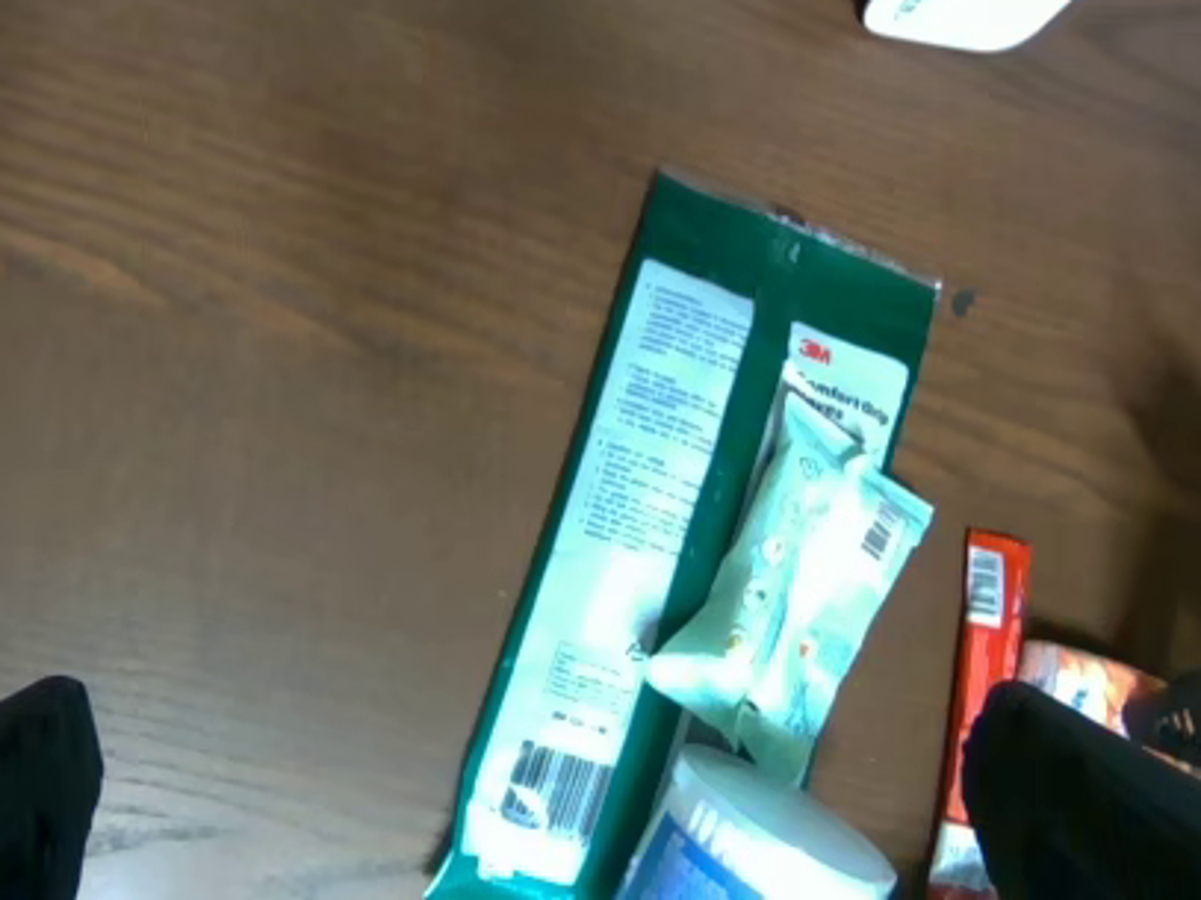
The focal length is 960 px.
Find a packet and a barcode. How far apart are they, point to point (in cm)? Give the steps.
Packet: at (756, 659), depth ≈ 35.1 cm
Barcode: at (553, 795), depth ≈ 35.8 cm
Gap in the image plane ≈ 9.1 cm
Depth gap = 35.8 - 35.1 = 0.7 cm
Straight-line distance = √(gap in the image plane² + depth gap²) = √(9.1² + 0.7²) = 9.1 cm
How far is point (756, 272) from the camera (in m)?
0.411
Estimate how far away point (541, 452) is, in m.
0.389
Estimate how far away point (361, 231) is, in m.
0.385
